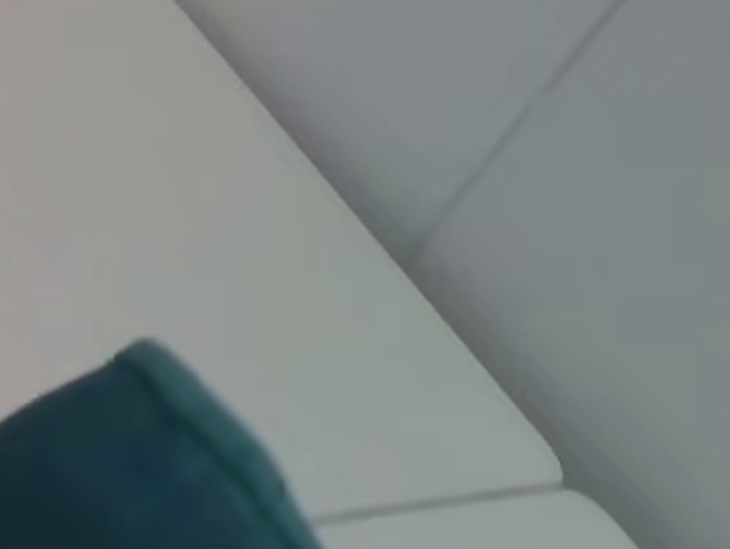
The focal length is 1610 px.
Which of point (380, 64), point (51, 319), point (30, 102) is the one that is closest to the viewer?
point (51, 319)

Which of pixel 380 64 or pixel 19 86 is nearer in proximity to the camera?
pixel 19 86

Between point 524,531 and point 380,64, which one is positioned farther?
point 380,64

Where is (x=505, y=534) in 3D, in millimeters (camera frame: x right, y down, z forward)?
(71, 133, 816)

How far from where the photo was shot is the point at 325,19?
42.02 inches

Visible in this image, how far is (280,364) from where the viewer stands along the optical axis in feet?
2.67

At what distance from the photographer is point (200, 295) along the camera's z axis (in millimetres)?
816

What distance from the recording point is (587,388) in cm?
95.9

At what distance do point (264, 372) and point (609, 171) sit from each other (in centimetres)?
27.5

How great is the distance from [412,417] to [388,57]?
28.2 cm

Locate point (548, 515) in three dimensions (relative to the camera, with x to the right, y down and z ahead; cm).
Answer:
(9.8, 13.1, 86.4)

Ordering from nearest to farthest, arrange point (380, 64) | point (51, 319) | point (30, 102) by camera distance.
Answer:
point (51, 319), point (30, 102), point (380, 64)

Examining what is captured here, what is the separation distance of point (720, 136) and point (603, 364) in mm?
150

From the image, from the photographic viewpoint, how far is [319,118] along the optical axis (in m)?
1.07

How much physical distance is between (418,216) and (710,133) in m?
0.20

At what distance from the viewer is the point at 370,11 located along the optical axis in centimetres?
104.9

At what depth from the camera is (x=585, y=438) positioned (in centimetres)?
95.8

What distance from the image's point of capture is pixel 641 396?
0.94 metres

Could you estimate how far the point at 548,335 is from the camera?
976mm

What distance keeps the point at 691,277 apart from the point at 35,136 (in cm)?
36.7

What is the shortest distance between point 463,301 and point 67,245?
0.31m

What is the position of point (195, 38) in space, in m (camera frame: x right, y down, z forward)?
(-0.109, -0.152, 1.090)
